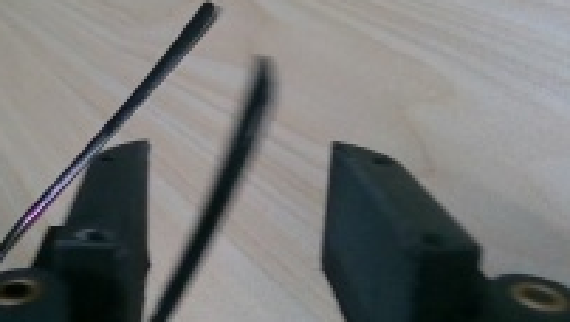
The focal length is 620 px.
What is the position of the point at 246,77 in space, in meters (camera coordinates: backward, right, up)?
(-0.214, -0.014, 0.029)

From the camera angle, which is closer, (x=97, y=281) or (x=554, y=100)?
(x=97, y=281)

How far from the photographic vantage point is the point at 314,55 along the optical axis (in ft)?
0.666

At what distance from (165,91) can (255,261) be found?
8.7cm

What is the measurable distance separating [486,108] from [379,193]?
90 millimetres

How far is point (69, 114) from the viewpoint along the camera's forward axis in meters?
0.258

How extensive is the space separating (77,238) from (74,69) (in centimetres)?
21.9

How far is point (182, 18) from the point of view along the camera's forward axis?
0.815 feet

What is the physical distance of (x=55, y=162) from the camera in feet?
0.812

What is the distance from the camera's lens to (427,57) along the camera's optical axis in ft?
0.594

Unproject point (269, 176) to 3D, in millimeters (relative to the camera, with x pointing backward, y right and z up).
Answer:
(-189, -5, -5)

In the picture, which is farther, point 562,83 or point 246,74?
point 246,74

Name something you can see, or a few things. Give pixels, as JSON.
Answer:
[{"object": "thin dark-handled spoon", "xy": [221, 176]}]

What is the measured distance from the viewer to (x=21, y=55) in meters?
0.307

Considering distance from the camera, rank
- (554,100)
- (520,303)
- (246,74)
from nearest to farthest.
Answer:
(520,303) < (554,100) < (246,74)

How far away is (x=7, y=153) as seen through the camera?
0.269 m

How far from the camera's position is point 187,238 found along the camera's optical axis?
193mm

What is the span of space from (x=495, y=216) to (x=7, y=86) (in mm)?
245
